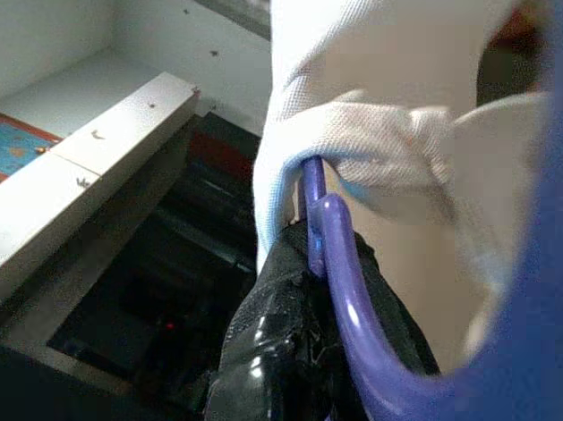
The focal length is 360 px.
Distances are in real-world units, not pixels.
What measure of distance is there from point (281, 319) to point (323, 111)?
5.2 centimetres

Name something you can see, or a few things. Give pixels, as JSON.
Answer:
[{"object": "purple hanger", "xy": [341, 282]}]

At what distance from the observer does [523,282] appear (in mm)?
81

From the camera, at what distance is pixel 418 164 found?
0.091 m

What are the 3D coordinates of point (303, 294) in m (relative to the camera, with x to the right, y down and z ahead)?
(0.004, 0.015, 0.065)

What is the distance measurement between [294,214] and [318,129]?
22 millimetres

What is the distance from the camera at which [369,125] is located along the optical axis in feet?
0.284

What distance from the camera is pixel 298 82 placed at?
10.6 centimetres

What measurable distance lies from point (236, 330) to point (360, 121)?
0.055 metres

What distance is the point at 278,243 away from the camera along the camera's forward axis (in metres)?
0.083

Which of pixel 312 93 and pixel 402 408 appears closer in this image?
pixel 402 408

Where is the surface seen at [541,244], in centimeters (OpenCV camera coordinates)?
(5.8, 0.8, 8.1)

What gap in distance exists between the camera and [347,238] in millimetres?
67

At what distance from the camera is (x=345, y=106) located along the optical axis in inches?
3.51

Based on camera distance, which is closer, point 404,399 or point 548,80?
point 404,399

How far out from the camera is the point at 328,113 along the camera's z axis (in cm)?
8.8

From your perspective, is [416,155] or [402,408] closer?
[402,408]

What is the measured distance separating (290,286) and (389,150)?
0.140 feet
